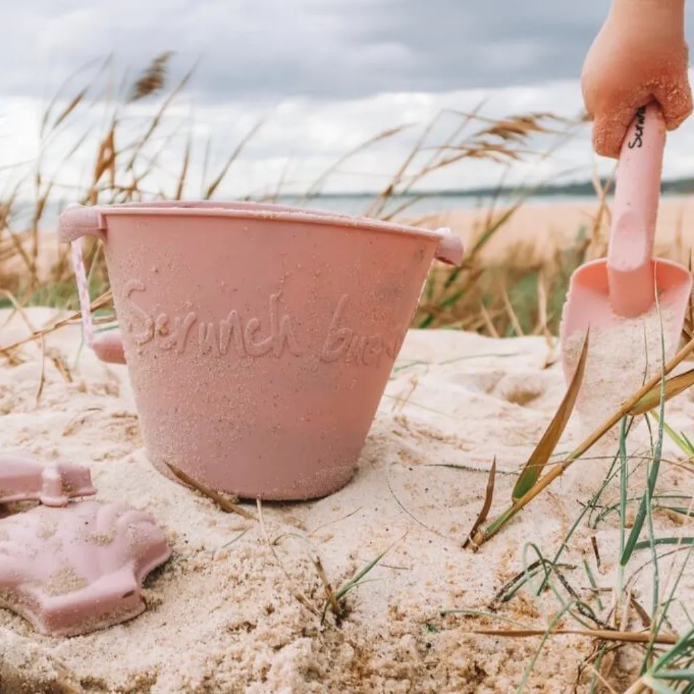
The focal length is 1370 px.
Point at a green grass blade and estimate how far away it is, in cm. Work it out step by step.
Position in the image: (552, 432)
Opposite edges: (516, 499), (588, 330)
Apparent span = √((588 - 516)² + (499 - 330)²) = 184 px
Real span ≈ 8.4 cm
Depth = focal length · real span / apparent span = 1370 · 8.4 / 184 = 62.5 cm
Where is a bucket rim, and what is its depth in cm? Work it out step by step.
Position in the image: (264, 213)
Opposite edges: (92, 205), (447, 230)
Apparent span = √((447 - 92)² + (230 - 205)²) = 356 px
Real span ≈ 17.9 cm
Depth = focal length · real span / apparent span = 1370 · 17.9 / 356 = 68.9 cm
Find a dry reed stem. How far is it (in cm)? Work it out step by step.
Position in the image: (581, 633)
Opposite edges: (470, 631), (678, 639)
Apparent span = √((678 - 470)² + (639 - 631)²) = 208 px
Real span ≈ 8.2 cm
Depth = focal length · real span / apparent span = 1370 · 8.2 / 208 = 54.0 cm
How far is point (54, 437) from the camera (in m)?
0.780
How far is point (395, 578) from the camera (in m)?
0.636
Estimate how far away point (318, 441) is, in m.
0.715
